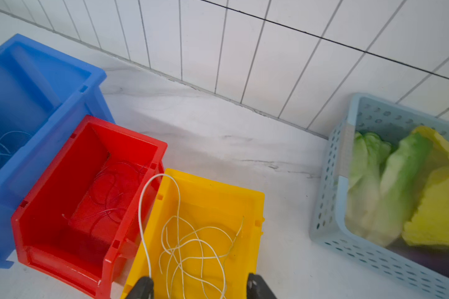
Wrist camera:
> If the red bin seen at x=75, y=218 were pushed directly toward the centre of the photo, which way would it move in the image, left or right?
(1) right
(2) left
(1) right
> If only the right half of the picture were blacked out, would the vegetable basket seen at x=373, y=115 be mostly blacked out too?
(1) no
(2) yes
(2) yes
